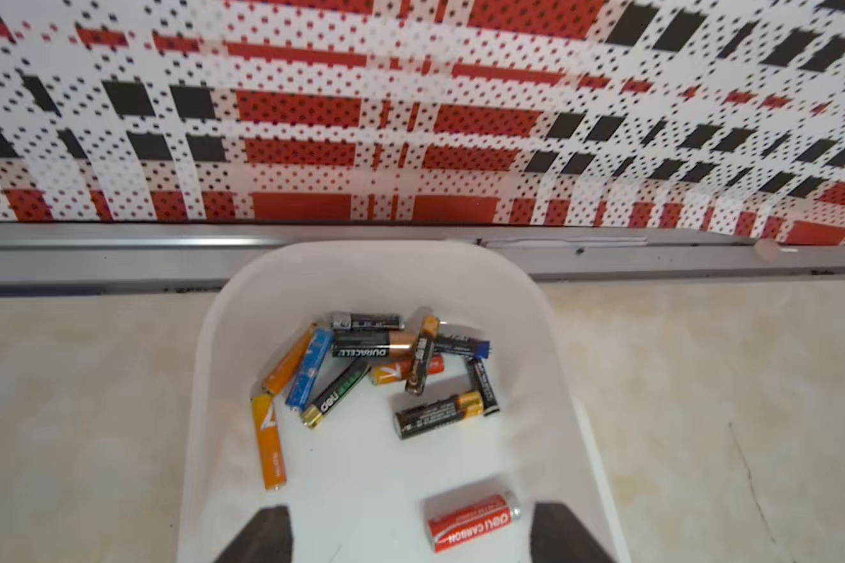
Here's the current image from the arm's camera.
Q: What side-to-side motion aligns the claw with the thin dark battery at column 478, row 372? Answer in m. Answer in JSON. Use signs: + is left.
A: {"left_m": -0.043}
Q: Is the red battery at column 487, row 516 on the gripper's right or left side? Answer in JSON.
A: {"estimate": "right"}
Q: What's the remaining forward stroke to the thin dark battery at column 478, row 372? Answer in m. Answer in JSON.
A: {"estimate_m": 0.145}
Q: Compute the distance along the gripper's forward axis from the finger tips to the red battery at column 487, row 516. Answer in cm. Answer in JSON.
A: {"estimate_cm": 8.2}
